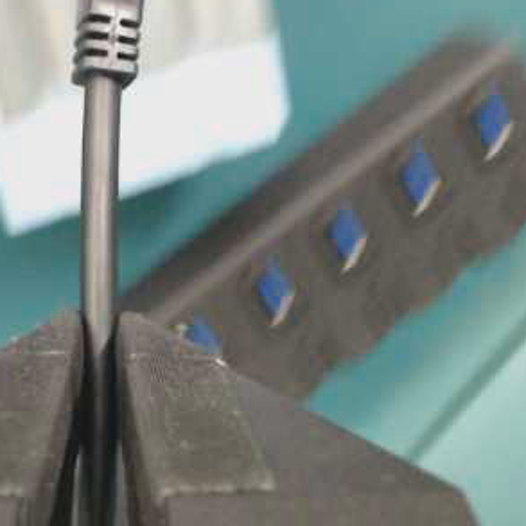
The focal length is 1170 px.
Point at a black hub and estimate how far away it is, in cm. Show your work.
Pixel: (377, 225)
Edges: (299, 153), (421, 309)
Apparent span = √((421 - 299)² + (309 - 153)²) = 198 px
Physical span ≈ 4.7 cm
Depth = focal length × physical span / apparent span = 1170 × 4.7 / 198 = 27.8 cm
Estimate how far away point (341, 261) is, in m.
0.262
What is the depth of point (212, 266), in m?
0.254
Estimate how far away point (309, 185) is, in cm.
26.2
